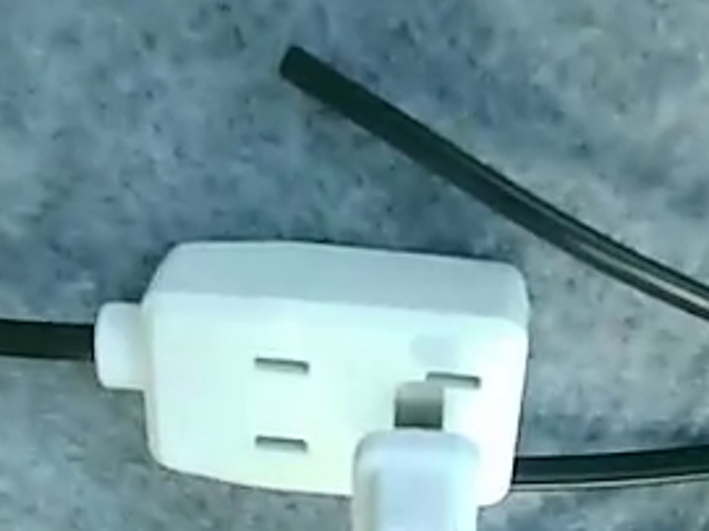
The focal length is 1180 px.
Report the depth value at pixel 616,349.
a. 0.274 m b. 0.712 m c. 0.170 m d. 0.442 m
c. 0.170 m
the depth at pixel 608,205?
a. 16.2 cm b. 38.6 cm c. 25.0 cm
a. 16.2 cm
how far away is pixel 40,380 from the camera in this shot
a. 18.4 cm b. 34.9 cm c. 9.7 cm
a. 18.4 cm
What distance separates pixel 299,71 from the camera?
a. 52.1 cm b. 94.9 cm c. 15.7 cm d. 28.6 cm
c. 15.7 cm
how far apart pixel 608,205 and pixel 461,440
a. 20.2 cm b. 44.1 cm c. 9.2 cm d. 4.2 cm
d. 4.2 cm
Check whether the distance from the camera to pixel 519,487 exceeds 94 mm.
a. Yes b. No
a. Yes
